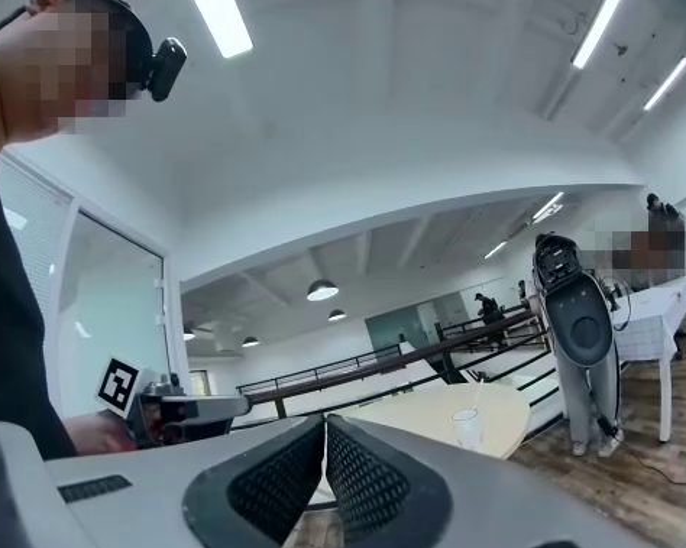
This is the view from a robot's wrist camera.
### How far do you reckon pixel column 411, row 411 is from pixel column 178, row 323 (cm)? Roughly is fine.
roughly 183 centimetres

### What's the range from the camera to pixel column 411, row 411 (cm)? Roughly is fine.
The depth is 95 centimetres.

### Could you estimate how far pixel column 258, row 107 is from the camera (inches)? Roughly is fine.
Depth: 73 inches.

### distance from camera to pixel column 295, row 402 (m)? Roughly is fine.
Looks like 6.01 metres.

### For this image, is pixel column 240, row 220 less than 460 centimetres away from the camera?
Yes

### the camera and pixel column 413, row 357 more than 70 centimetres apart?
Yes

